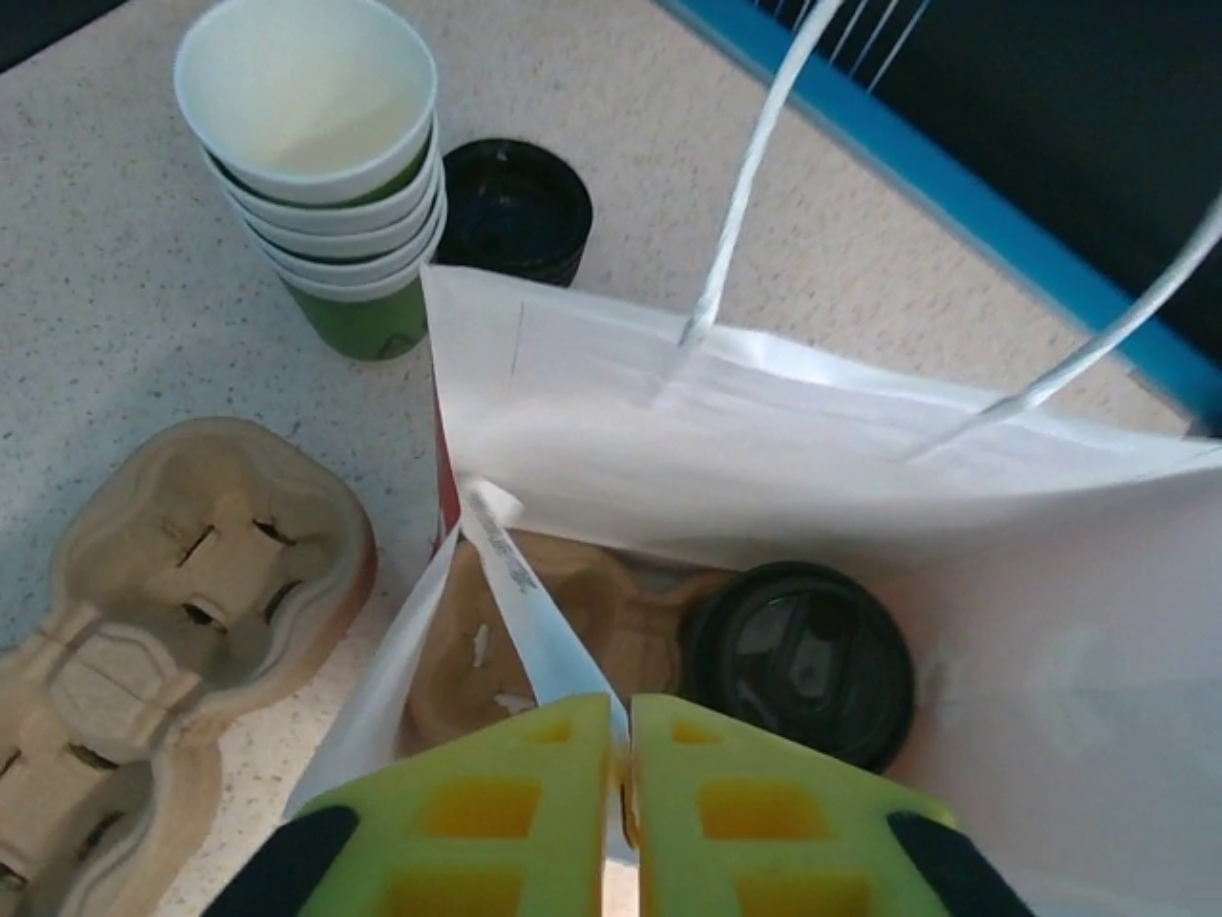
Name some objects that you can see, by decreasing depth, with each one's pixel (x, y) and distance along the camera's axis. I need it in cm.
1. black cup lid: [518, 209]; 42.0 cm
2. paper cup: [384, 319]; 35.5 cm
3. paper cup: [352, 274]; 30.3 cm
4. black cup lid: [793, 650]; 29.0 cm
5. paper cup: [321, 247]; 28.8 cm
6. paper cup: [401, 201]; 27.7 cm
7. paper cup: [302, 102]; 26.3 cm
8. white paper bag: [1051, 583]; 23.4 cm

